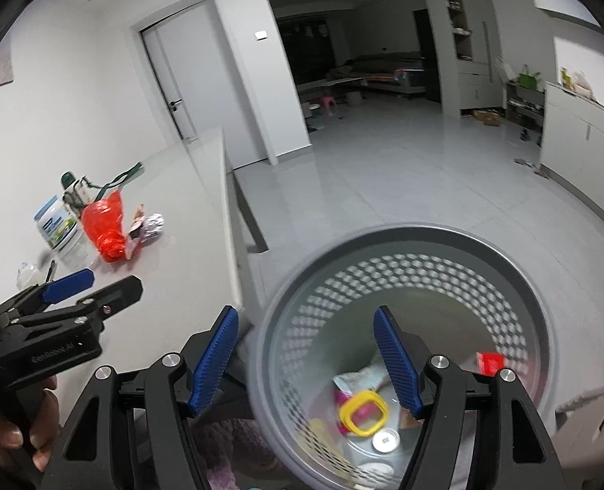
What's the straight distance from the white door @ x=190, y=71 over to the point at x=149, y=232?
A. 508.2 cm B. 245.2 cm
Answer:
B
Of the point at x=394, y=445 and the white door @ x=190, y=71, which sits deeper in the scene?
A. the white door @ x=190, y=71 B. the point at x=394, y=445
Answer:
A
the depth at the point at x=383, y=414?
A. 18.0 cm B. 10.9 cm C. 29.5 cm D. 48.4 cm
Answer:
C
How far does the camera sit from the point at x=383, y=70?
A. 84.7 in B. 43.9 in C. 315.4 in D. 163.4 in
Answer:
D
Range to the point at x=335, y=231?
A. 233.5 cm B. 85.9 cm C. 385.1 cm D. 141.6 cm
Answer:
D
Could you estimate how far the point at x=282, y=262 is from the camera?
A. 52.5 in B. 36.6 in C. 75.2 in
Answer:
A
